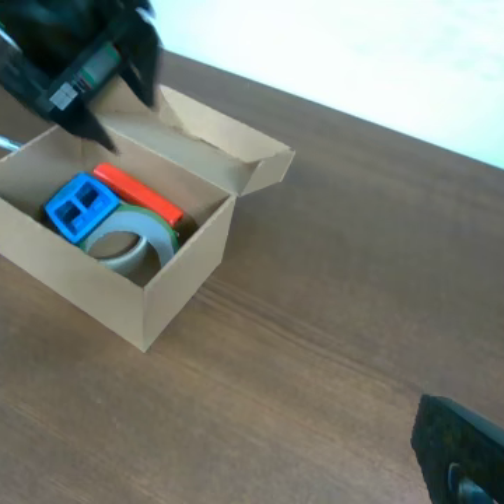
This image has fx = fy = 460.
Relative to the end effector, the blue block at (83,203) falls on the left.
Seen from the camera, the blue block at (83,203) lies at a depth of 0.405 m.
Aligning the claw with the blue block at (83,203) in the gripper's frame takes 0.108 m left and 0.059 m down.
